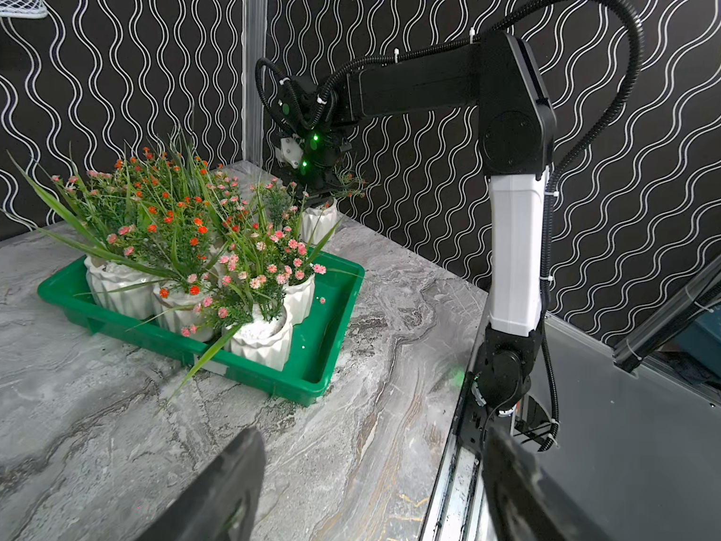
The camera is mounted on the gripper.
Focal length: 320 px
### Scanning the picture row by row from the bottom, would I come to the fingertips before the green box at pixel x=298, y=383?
yes

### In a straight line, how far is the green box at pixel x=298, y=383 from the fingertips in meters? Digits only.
0.312

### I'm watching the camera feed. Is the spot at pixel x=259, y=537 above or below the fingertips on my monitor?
below

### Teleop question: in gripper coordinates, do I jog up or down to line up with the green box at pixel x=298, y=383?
down

